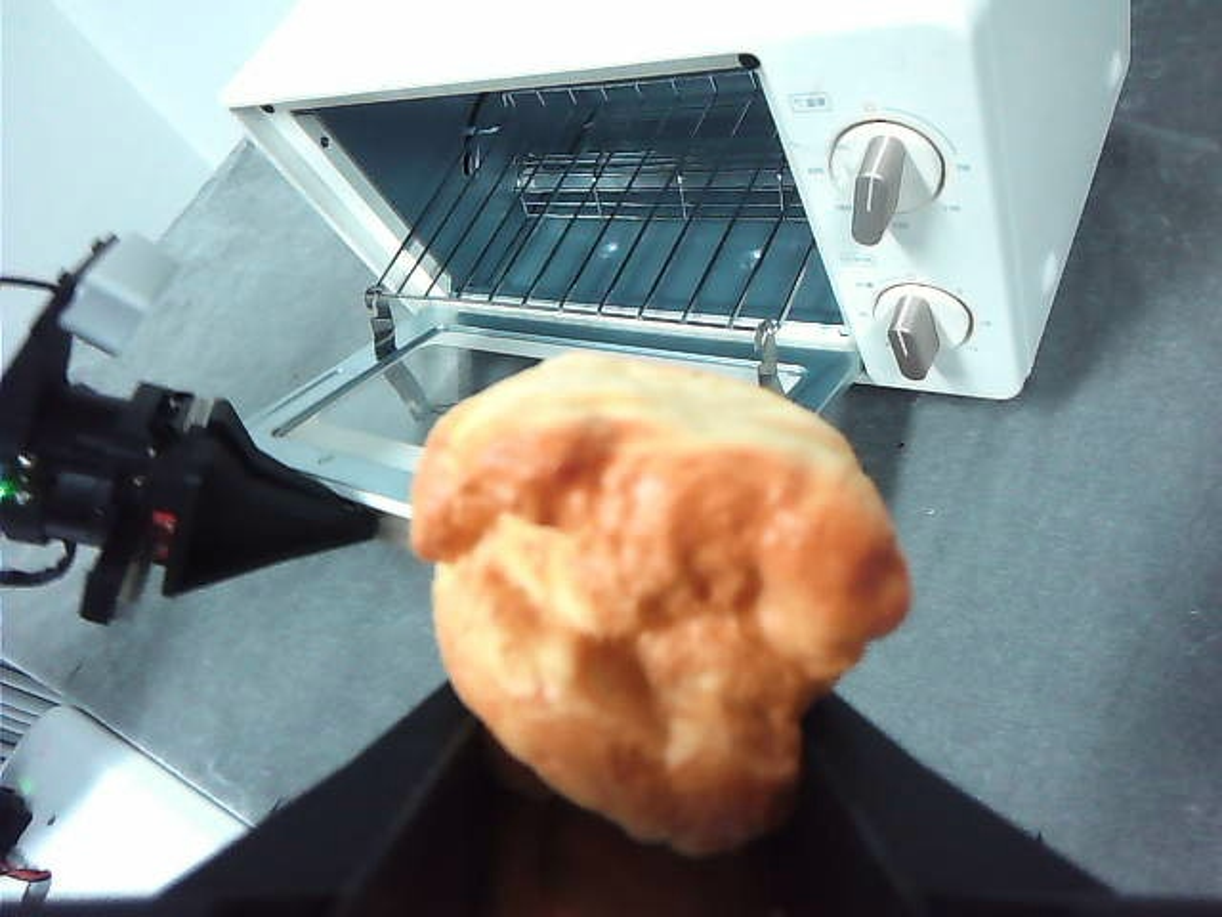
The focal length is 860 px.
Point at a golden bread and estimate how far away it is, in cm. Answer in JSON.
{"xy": [650, 591], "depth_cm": 7.7}
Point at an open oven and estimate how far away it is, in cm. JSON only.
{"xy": [991, 115], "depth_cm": 25.1}
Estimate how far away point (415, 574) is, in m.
0.474
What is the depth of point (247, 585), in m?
0.527
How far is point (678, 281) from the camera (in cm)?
48.0
